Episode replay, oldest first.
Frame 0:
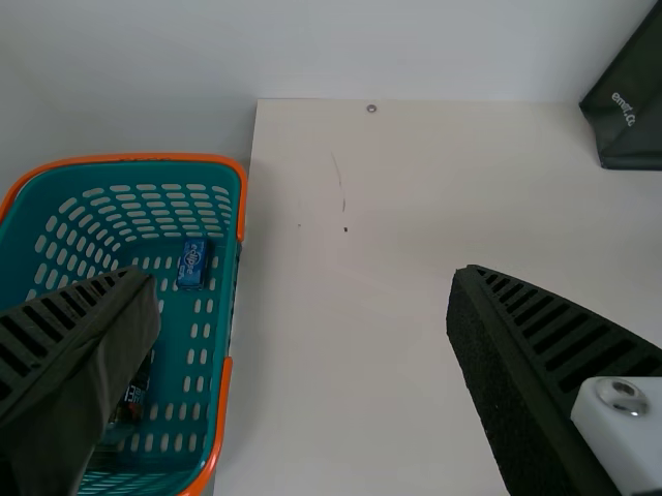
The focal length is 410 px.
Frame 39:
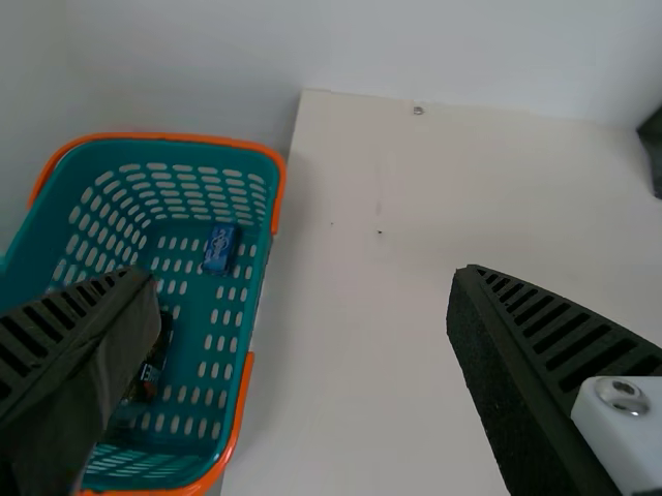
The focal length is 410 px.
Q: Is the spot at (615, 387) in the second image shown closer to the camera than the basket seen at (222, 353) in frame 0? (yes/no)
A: Yes
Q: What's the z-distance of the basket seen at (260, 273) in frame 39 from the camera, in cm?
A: 40.2 cm
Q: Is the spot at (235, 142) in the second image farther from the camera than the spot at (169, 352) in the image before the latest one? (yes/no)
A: No
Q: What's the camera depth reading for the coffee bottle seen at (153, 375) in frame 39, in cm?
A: 51.1 cm
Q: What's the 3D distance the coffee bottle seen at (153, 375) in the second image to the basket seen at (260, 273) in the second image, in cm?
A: 23.6 cm
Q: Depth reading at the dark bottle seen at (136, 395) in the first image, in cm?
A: 50.6 cm
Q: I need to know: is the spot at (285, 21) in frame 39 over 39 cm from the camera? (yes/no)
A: Yes
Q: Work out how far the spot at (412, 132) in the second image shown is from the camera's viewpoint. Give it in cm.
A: 55.8 cm
